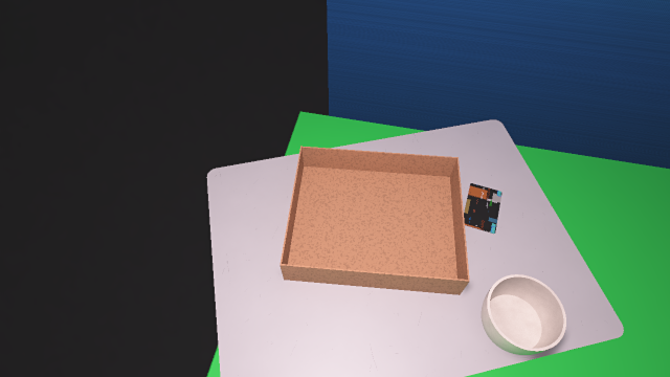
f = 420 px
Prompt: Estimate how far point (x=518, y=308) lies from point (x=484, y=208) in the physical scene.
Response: 16.8 cm

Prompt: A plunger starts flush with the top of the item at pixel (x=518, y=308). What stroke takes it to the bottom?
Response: 5.1 cm

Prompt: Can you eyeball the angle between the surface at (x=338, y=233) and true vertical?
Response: 90 degrees

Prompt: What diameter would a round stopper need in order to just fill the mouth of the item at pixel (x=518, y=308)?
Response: 9.3 cm

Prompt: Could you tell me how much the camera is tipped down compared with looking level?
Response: 56 degrees

